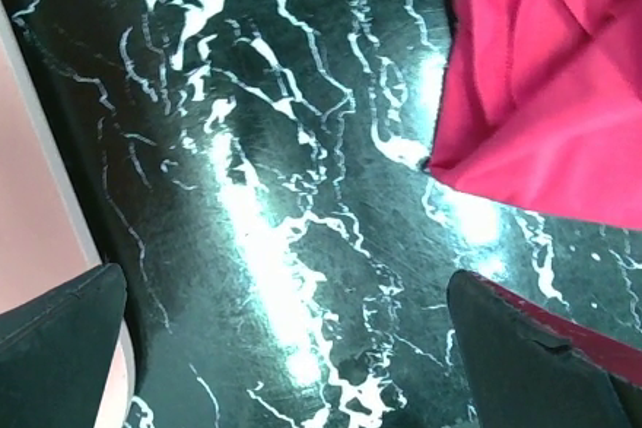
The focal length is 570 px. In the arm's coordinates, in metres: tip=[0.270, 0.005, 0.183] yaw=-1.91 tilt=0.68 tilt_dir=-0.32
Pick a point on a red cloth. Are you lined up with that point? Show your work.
Red cloth: pixel (584, 46)
Going straight down, the gripper lands at: (293, 185)
Error right in the picture ≈ 0.144 m
Error up in the picture ≈ 0.075 m
Picture right, in the arm's axes = (cos(yaw), sin(yaw)) = (cos(-1.91), sin(-1.91)) = (-0.333, -0.943)
Picture up, in the arm's axes = (-sin(yaw), cos(yaw)) = (0.943, -0.333)
Move = error right × picture right + error up × picture up = 0.144 × (-0.333, -0.943) + 0.075 × (0.943, -0.333) = (0.023, -0.161) m
Goal = tip + move = (0.270, 0.005) + (0.023, -0.161) = (0.293, -0.156) m
Distance to move = √(0.023² + (-0.161)²) = 0.163 m
Lined up (within 0.02 m)? 0.163 ≥ 0.02, so no
